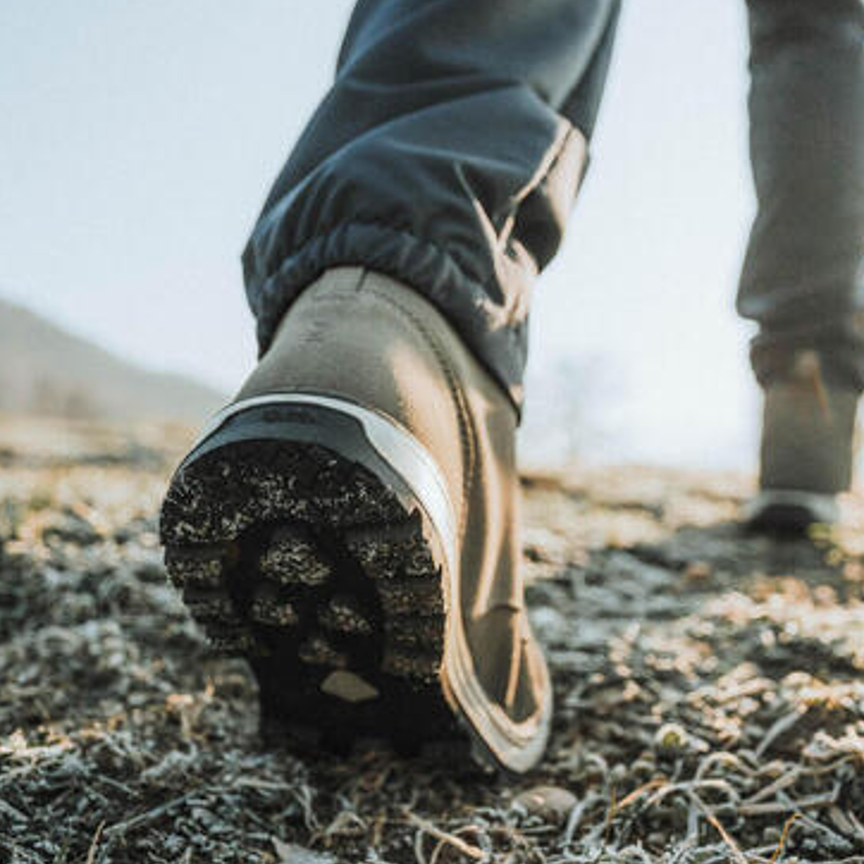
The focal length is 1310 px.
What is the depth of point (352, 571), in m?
0.447
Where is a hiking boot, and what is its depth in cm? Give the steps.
Position in the image: (366, 535)
Edges: (309, 287), (418, 750)
Apparent size = √((418 - 309)² + (750 - 287)²) = 476 px
Real size ≈ 16.9 cm
Distance from the camera = focal length × real size / apparent size = 1310 × 16.9 / 476 = 46.5 cm
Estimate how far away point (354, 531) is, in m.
0.437
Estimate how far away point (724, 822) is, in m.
0.500
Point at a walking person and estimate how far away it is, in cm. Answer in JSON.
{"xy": [454, 268], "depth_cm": 52.2}
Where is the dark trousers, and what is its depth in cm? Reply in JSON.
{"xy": [533, 87], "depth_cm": 56.6}
